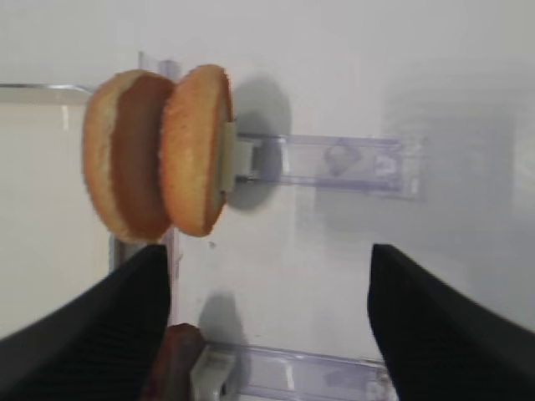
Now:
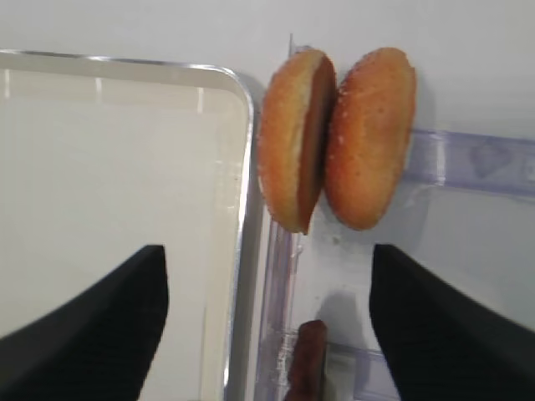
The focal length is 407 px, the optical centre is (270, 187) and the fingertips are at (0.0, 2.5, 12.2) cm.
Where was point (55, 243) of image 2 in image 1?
out of view
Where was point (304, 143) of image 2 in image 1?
[114, 161]
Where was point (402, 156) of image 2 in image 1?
[209, 168]
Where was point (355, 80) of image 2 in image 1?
[173, 97]
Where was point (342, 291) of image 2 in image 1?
[221, 291]
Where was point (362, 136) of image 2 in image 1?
[170, 151]
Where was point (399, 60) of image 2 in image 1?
[209, 77]
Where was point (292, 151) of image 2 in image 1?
[101, 169]
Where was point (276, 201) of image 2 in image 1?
[104, 217]
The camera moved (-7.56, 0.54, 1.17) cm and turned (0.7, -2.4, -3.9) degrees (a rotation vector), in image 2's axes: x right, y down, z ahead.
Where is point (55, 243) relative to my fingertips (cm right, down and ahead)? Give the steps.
In image 1: out of view, so can't triangulate
Estimated depth ≈ 31.8 cm
Right of the camera ≈ -16.6 cm
Down from the camera ≈ 4.3 cm
Offset = (right, down, depth) - fingertips = (-16.6, 4.3, 31.8) - (0.0, 2.5, 12.2) = (-16.6, 1.8, 19.6) cm
Would closing now pinch that exact spot? no
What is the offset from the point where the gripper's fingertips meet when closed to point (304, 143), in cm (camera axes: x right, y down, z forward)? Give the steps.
In image 1: (114, 161)
Lens distortion: small
With the camera's turn undone = (114, 161) rotated by (-0.7, 2.4, 3.9) degrees = (135, 157)
Parallax in x = 135 - 304 = -169 px
Pixels from centre = 135 - 270 = -135 px
Depth = (focal length × move right - pixels from centre × move ahead) / parallax = (407 × (-7.56) - (-135) × 1.17) / (-169) = (-3076.92 - (-157.95)) / (-169) = -2918.97 / (-169) = 17.3 cm
Right of the camera = (x - centre x) × depth / focal length = (304 - 270) × 17.3 / 407 = 1.4 cm
Down from the camera = (y - centre y) × depth / focal length = (143 - 187) × 17.3 / 407 = -1.9 cm
Offset = (right, down, depth) - fingertips = (1.4, -1.9, 17.3) - (0.0, 2.5, 12.2) = (1.4, -4.4, 5.1) cm
Would closing now pinch that exact spot? no
